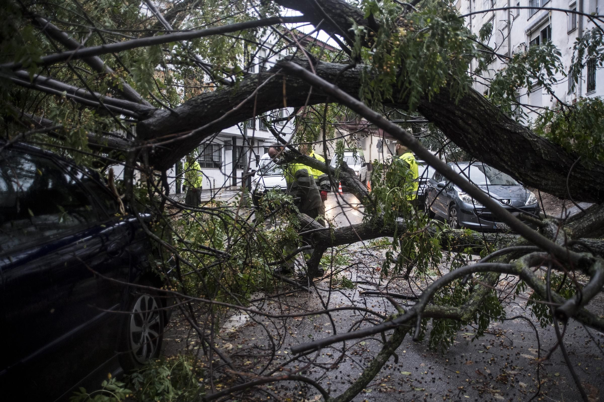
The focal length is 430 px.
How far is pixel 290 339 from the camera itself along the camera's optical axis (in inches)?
166

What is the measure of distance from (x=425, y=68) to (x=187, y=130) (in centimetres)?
164

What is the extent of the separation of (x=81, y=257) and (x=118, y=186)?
29.3 inches

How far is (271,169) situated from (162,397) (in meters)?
2.69

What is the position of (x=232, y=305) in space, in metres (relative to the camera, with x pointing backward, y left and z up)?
(-2.27, 0.36, -0.55)

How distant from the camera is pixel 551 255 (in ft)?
5.28

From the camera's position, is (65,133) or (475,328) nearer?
(65,133)

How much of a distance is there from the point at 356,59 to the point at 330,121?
2199 mm

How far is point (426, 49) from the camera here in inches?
102

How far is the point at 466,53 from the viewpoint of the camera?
10.8ft

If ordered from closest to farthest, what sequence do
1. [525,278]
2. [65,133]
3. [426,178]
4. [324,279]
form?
[525,278] < [65,133] < [426,178] < [324,279]

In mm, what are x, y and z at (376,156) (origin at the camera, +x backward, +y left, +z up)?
(-30438, -5256, 3143)

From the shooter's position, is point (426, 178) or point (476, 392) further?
point (426, 178)

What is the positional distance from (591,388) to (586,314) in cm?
214

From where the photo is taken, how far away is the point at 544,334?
432 centimetres

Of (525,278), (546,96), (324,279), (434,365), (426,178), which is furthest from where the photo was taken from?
(546,96)

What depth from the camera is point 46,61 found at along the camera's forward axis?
2299mm

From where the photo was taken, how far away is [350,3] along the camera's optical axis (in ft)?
13.7

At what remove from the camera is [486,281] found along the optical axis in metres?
2.97

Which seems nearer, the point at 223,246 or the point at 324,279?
the point at 223,246

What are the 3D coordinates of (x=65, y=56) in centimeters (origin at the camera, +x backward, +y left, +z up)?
(-231, 127, 78)

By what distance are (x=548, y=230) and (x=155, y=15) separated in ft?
12.5

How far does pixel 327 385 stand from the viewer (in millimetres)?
3322
